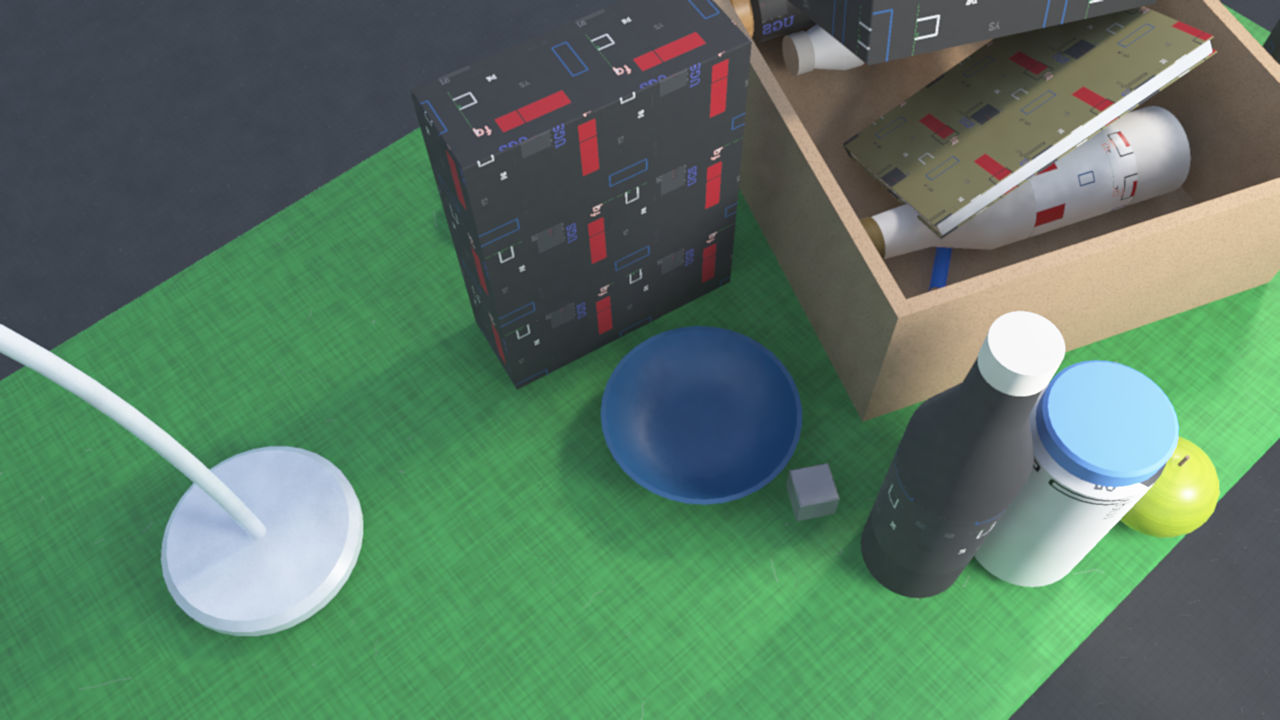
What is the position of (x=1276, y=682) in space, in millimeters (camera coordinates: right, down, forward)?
(707, 358, 1187)

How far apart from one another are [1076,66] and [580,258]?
346 mm

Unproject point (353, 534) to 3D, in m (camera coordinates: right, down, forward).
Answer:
(-0.167, 0.102, 0.622)

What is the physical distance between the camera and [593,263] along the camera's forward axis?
0.620 meters

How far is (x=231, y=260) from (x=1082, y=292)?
0.557 metres

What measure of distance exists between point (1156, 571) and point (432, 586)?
971mm

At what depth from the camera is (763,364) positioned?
0.667 meters

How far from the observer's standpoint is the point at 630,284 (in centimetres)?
65.9

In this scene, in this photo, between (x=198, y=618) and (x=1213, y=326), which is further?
(x=1213, y=326)

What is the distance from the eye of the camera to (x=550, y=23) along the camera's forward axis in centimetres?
174.4

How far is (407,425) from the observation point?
2.214 ft

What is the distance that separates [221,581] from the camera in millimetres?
606

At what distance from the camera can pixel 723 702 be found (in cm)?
58.4

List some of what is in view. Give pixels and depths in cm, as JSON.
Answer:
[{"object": "bottle", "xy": [1061, 189], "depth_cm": 68.6}]

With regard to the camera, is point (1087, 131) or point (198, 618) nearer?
point (198, 618)

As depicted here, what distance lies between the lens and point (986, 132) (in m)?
0.686

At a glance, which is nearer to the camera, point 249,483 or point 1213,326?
point 249,483

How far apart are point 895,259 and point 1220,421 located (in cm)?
22.4
